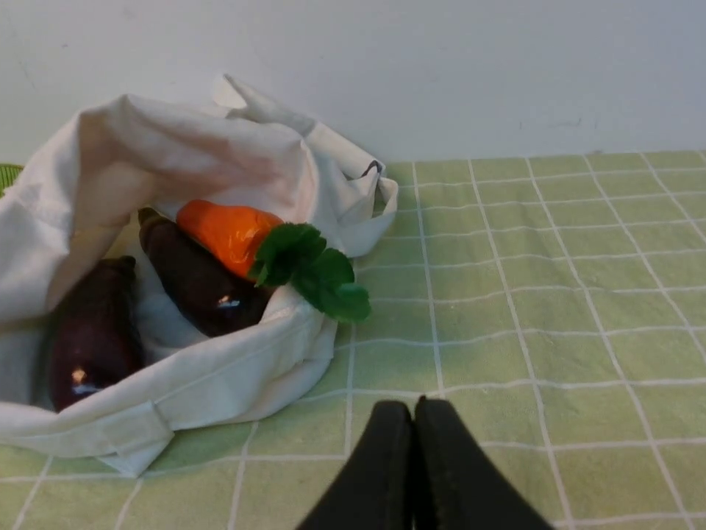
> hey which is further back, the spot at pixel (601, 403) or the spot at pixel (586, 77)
The spot at pixel (586, 77)
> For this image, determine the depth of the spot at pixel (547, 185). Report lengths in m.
About 0.514 metres
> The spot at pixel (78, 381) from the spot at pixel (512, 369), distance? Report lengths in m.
About 0.212 metres
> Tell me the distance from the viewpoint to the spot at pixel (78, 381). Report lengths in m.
About 0.293 metres
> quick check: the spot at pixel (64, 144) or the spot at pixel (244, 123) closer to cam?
The spot at pixel (64, 144)
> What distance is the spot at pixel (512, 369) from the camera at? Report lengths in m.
About 0.351 metres
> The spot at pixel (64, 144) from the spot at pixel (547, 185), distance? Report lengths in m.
About 0.344 metres
